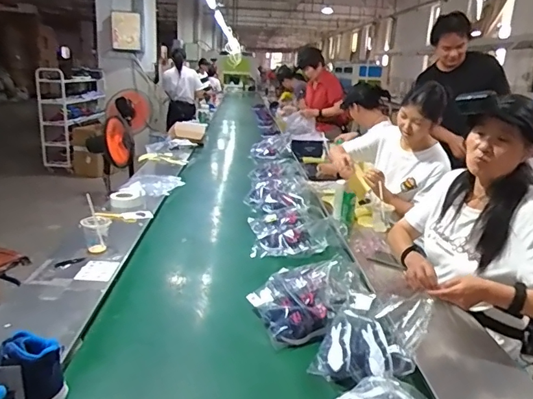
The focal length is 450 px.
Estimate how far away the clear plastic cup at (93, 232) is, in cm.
156.6
